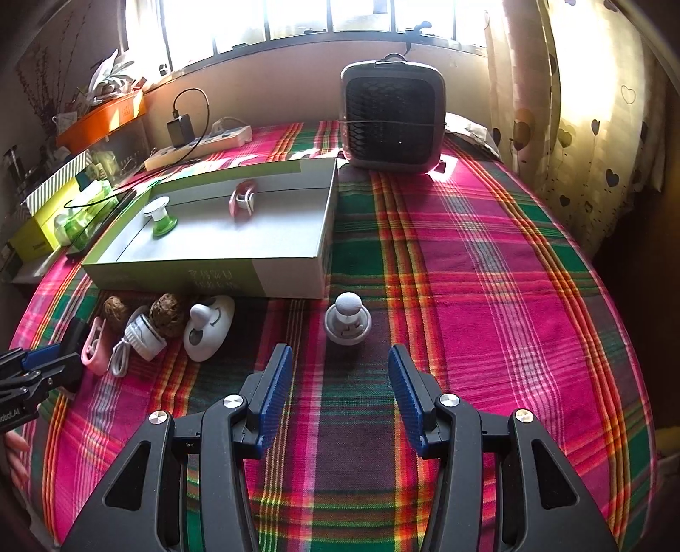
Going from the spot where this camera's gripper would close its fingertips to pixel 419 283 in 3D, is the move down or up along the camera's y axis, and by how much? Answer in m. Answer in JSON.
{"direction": "up", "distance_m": 0.038}

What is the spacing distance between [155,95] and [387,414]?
32.40 inches

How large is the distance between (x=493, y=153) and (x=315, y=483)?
18.08 inches

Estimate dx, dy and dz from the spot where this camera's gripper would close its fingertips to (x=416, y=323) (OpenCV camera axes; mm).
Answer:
(45, -14, 18)

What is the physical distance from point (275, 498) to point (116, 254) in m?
0.276

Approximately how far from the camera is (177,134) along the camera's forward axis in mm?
396

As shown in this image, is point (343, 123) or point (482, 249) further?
point (343, 123)

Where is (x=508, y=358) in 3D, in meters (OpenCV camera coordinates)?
(0.099, 0.043, 0.125)

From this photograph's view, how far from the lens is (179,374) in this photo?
0.431 feet

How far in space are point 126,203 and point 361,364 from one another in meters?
0.434

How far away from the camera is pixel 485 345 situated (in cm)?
13.2

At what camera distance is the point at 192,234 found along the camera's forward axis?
0.732ft

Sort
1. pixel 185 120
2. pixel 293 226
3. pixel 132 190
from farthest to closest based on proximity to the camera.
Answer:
pixel 185 120 > pixel 132 190 > pixel 293 226

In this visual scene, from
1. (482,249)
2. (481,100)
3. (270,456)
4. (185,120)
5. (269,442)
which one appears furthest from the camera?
(481,100)

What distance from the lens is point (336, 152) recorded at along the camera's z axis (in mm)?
337

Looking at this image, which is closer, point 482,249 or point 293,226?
point 482,249

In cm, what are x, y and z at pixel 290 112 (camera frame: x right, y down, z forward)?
(-11.1, -39.4, 49.9)

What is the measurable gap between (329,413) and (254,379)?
4.7 cm

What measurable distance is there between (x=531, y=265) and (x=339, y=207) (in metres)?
0.178

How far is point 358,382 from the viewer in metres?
0.127

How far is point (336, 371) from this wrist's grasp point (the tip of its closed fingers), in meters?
0.009

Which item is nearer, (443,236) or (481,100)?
(443,236)

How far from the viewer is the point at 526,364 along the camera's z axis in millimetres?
120

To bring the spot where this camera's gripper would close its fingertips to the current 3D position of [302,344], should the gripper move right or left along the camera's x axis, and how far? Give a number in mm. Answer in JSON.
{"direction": "left", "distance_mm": 21}

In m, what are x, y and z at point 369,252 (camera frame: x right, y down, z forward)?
(0.023, -0.023, 0.188)

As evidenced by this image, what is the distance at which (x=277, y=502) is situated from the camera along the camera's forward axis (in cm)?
8.5

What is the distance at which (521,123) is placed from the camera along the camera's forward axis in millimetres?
270
